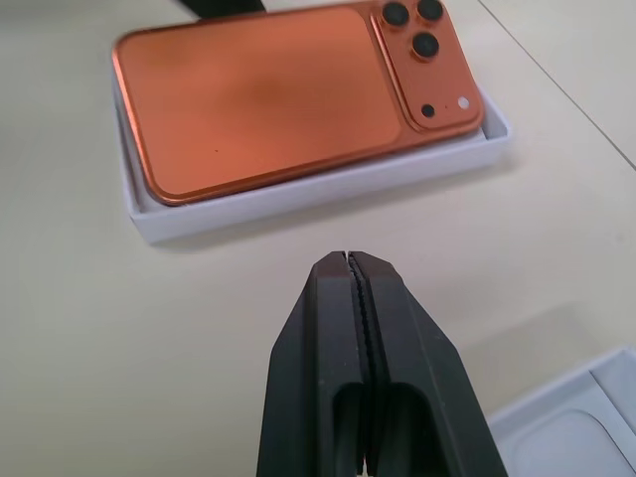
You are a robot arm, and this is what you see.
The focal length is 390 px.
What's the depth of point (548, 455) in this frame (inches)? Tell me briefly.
Approximately 5.3 in.
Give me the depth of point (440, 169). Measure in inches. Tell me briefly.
It's about 7.7 in away.
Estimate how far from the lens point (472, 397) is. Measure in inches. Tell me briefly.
2.4 in.
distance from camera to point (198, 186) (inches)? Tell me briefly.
Close to 6.4 in.
